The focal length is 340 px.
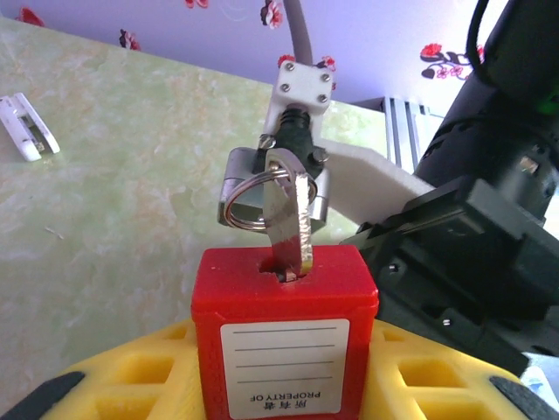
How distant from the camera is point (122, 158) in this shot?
453mm

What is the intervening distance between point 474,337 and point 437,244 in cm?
3.3

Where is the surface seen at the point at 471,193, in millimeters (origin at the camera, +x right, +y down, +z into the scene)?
(55, -5, 97)

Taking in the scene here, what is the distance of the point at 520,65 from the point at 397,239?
0.272 feet

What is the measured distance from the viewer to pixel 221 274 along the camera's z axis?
0.248 feet

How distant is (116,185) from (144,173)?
3.8 cm

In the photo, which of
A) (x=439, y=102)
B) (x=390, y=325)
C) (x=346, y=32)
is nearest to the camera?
(x=390, y=325)

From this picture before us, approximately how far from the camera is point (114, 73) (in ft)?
1.793

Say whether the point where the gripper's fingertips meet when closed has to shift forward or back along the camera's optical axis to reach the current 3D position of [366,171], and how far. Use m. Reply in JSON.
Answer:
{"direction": "forward", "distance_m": 0.032}

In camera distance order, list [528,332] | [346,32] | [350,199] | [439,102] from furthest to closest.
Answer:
[439,102] > [346,32] > [350,199] > [528,332]

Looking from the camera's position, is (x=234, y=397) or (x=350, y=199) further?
(x=350, y=199)

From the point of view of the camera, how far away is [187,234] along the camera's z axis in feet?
1.338

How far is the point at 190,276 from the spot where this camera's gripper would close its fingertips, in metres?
0.304

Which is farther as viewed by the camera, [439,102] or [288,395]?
[439,102]

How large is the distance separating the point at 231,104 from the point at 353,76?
23.4cm

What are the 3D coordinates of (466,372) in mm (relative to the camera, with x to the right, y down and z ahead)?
(35, 30, 63)

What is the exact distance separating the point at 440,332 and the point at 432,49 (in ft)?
1.938

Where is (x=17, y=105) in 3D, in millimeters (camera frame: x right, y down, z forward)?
(-336, -134, 436)

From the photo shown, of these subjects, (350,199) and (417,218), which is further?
(350,199)

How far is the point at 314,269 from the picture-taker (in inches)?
2.98

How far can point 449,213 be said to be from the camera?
0.102m

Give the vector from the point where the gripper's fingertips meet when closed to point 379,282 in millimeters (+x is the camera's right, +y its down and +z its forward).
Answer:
(31, -7, 14)

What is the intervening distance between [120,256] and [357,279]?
36.2 cm

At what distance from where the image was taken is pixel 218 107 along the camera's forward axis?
1.789 feet

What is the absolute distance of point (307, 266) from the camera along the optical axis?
0.069 m

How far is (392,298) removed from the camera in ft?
0.344

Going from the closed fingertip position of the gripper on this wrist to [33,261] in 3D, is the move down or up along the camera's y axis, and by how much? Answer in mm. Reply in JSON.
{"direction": "down", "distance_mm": 24}
